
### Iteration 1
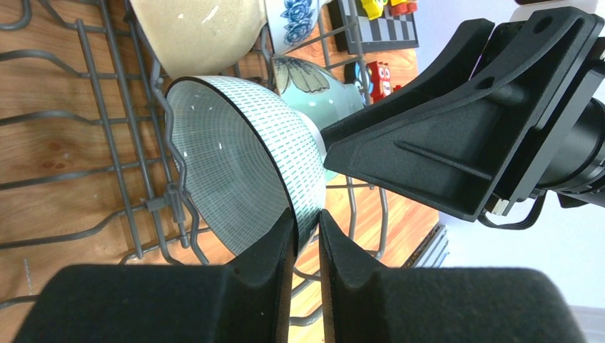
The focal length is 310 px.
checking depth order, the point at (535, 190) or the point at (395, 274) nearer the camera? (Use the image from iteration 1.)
the point at (395, 274)
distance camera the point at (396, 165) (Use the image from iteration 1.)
~5.9 inches

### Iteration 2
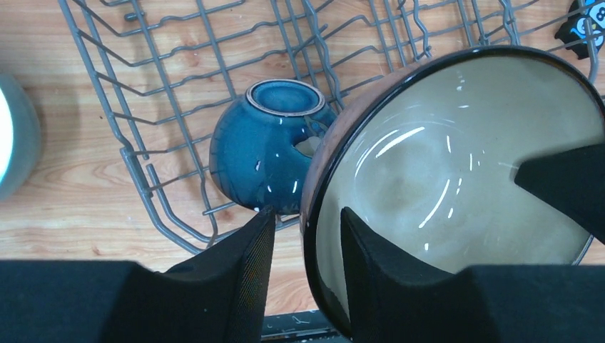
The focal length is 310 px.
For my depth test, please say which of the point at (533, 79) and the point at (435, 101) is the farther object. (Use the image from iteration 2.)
the point at (435, 101)
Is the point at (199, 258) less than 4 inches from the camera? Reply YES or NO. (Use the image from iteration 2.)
YES
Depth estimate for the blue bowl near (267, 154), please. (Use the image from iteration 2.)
~8.4 inches
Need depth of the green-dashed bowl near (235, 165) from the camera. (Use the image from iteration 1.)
~7.3 inches
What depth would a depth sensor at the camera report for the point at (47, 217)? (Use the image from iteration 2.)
~11.7 inches
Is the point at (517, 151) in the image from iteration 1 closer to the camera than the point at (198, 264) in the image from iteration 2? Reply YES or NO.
NO
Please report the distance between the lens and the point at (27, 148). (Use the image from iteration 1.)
~6.5 inches
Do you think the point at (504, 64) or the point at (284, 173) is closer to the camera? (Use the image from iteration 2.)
the point at (504, 64)
